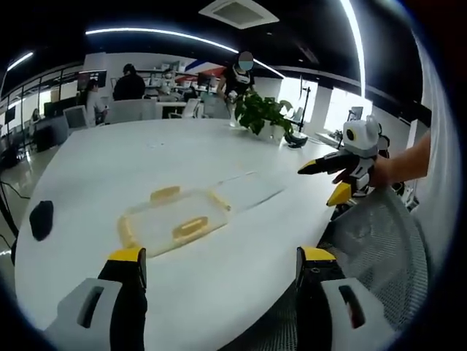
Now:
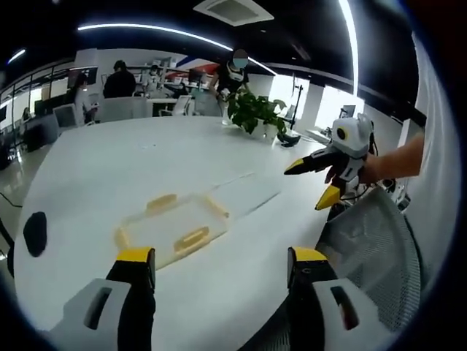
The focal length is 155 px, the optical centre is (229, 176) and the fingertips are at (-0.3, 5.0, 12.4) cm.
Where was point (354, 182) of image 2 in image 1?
[364, 179]
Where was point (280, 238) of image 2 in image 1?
[286, 234]
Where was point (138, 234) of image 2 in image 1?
[141, 223]
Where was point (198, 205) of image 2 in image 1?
[201, 199]
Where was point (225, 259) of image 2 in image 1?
[224, 249]
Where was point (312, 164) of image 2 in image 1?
[324, 165]
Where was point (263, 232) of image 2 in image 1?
[265, 226]
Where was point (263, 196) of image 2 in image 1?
[267, 192]
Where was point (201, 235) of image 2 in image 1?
[200, 225]
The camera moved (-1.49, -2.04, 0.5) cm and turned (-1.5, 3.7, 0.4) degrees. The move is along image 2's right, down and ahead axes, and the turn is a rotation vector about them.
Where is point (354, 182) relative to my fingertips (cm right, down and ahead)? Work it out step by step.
In image 1: (364, 179)
Lens distortion: too large to triangulate
Depth ≈ 21.3 cm
Right of the camera ≈ 22.5 cm
Down from the camera ≈ 1.0 cm
Offset = (right, down, depth) - fingertips = (22.5, 1.0, 21.3) - (-0.3, 5.0, 12.4) = (22.8, -4.0, 8.9) cm
Would the fingertips close on that exact spot? no
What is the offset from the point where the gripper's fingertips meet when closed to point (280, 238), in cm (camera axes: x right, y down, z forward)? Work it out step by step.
In image 1: (286, 234)
Lens distortion: too large to triangulate
Depth ≈ 26.1 cm
Right of the camera ≈ 9.4 cm
Down from the camera ≈ 11.5 cm
Offset = (right, down, depth) - fingertips = (9.4, 11.5, 26.1) - (-0.3, 5.0, 12.4) = (9.7, 6.5, 13.7) cm
Would the fingertips close on that exact spot? no
